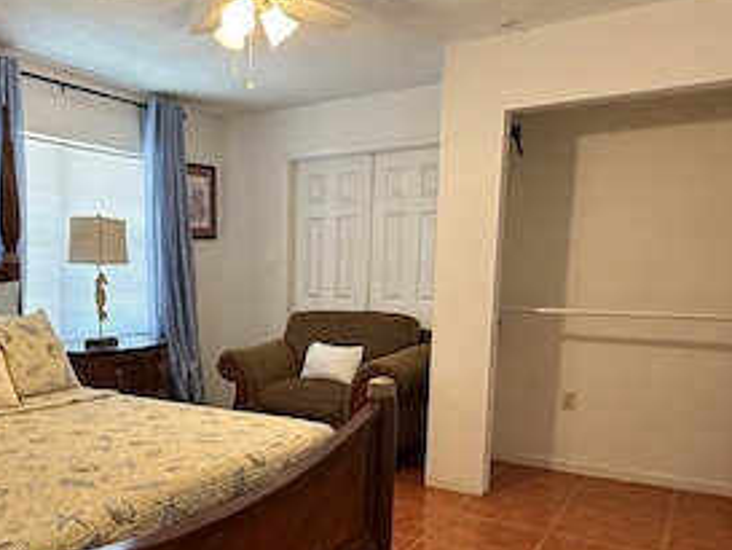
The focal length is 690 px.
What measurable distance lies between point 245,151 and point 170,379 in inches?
73.0

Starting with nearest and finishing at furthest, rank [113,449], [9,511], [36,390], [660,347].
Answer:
1. [9,511]
2. [113,449]
3. [36,390]
4. [660,347]

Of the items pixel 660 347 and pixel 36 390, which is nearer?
pixel 36 390

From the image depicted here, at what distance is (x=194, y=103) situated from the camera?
4.76 m

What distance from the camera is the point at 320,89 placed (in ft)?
14.9

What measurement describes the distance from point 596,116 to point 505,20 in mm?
1022

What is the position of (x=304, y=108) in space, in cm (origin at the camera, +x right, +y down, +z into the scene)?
(-49, -112, 497)

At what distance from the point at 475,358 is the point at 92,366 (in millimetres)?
2006

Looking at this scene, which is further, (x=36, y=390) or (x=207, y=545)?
(x=36, y=390)

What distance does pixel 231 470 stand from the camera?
184cm

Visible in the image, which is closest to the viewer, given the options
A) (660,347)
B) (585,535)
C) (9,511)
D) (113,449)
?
(9,511)

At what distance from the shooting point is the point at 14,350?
8.24ft

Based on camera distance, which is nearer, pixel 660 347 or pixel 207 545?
pixel 207 545

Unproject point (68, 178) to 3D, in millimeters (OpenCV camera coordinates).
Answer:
(-1789, -569, 3901)

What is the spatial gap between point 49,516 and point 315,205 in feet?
12.6

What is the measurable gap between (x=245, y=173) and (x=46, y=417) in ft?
10.4

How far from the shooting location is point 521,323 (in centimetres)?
432

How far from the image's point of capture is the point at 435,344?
3.78 m

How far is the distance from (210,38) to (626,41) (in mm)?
1838

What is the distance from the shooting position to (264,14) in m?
2.45

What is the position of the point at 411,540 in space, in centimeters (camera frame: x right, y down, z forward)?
(17, 117, 295)

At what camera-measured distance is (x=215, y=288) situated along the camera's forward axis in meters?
5.09

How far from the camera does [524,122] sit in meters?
4.32
